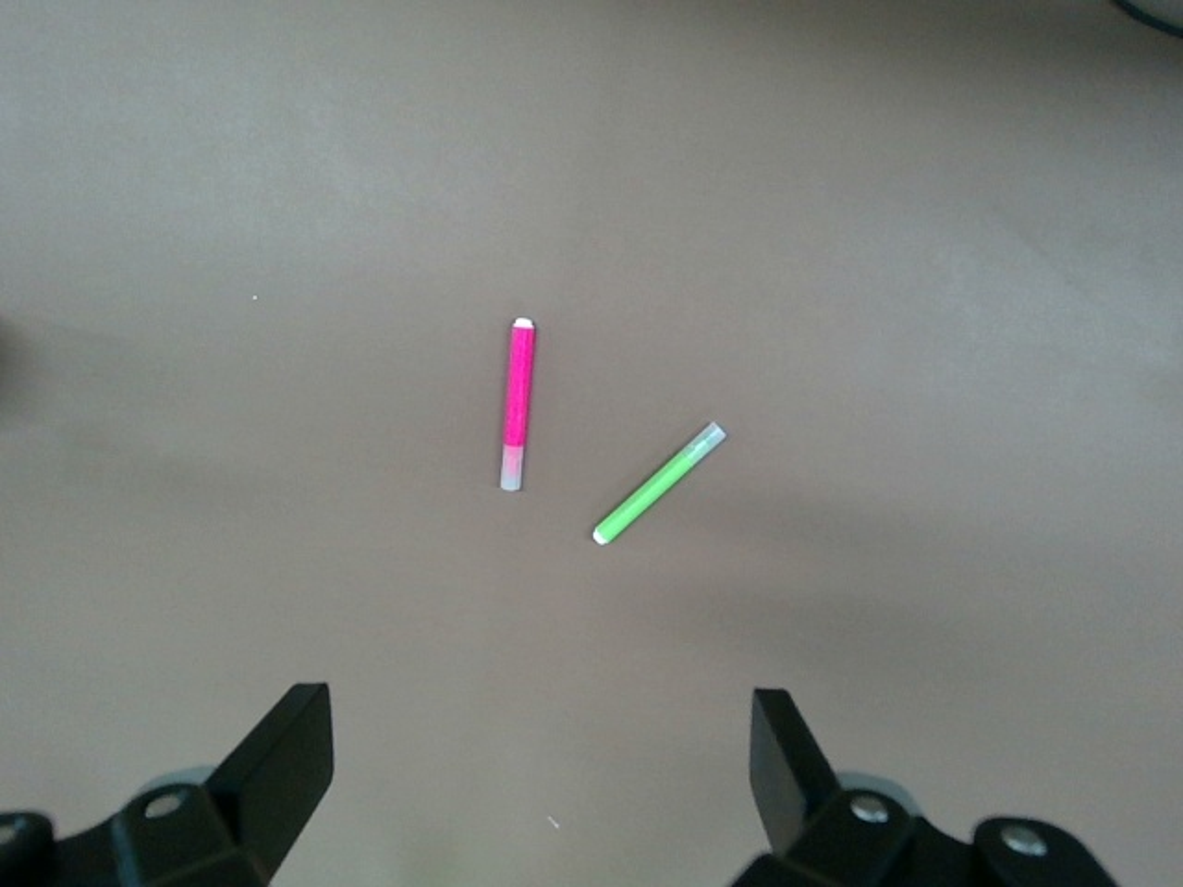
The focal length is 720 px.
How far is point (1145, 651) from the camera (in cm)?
60.6
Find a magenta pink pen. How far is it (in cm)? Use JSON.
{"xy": [518, 409], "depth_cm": 54.6}
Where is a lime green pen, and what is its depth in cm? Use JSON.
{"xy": [660, 485], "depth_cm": 55.9}
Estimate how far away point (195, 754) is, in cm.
60.9
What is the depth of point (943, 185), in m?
0.53
